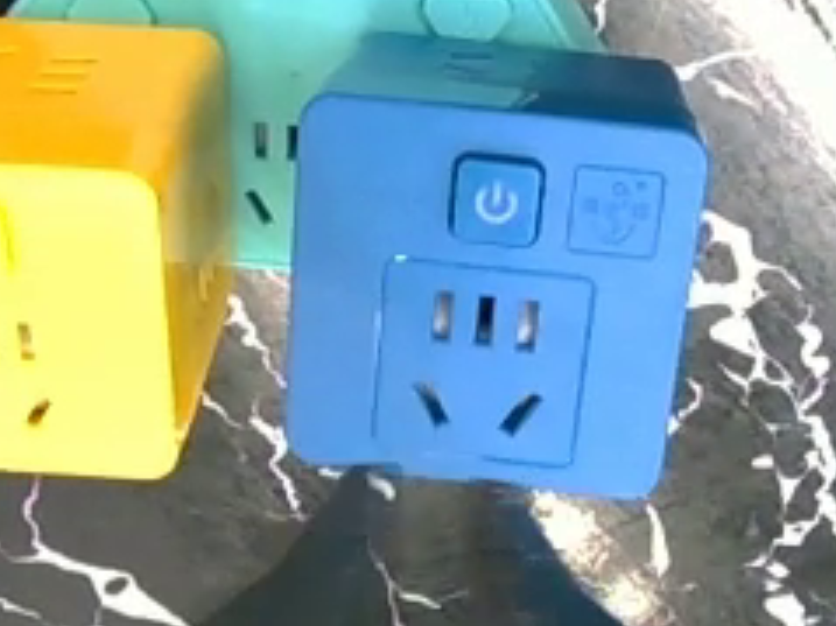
is the blue cube located at 498,204 more than 2.5 cm across
Yes
What horizontal direction, left or right, takes the yellow cube located at 1,204 to the blue cube located at 498,204 in this picture?
right
